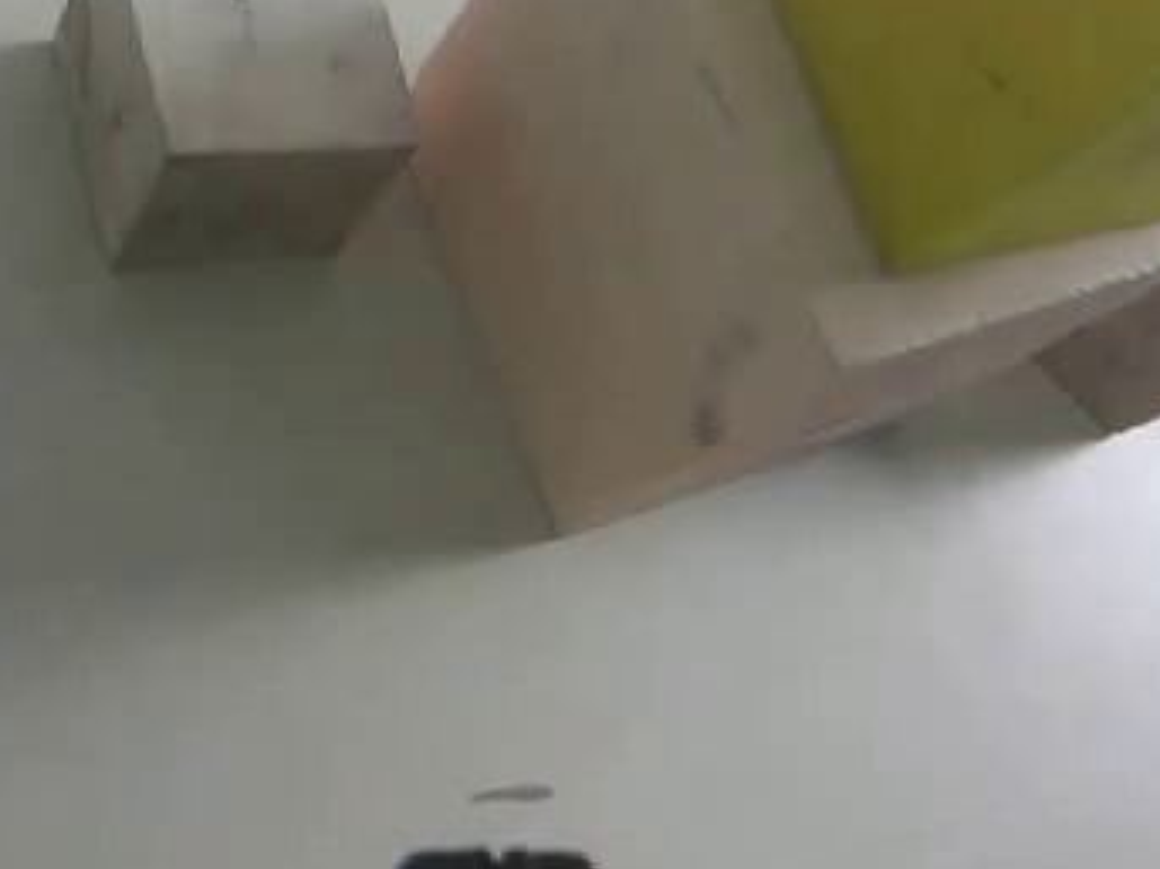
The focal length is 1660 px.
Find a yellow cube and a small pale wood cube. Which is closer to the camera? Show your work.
Yellow cube: pixel (1077, 15), depth ~ 17.7 cm
Small pale wood cube: pixel (224, 42), depth ~ 23.1 cm
Comparison: 17.7 < 23.1
Closer: yellow cube
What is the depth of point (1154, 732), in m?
0.317
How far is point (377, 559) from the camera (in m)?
0.261
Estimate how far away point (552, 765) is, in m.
0.264
